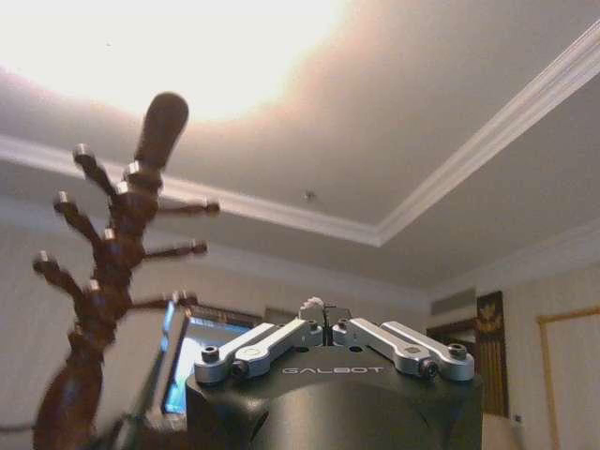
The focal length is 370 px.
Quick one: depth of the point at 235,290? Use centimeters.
approximately 351.9 centimeters
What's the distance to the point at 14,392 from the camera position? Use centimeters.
approximately 283.1 centimeters
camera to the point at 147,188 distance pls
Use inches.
approximately 27.6 inches
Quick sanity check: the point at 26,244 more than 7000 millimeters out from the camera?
no
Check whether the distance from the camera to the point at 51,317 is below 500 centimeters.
yes
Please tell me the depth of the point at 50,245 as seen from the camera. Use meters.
approximately 3.234 meters
